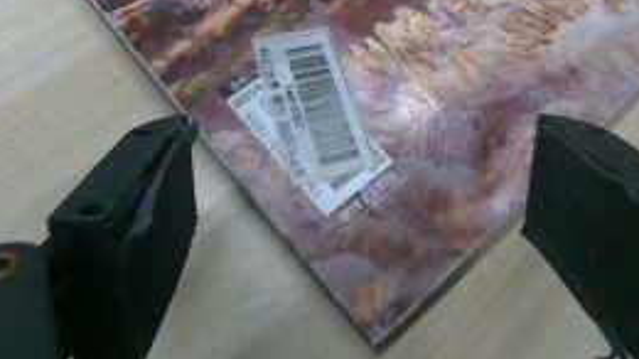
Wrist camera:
Width of the barcode sticker @ (325, 148) please. Use cm.
1.8 centimetres

Can you tell how far the barcode sticker @ (325, 148) is from the camera? Use cm.
11.9 centimetres

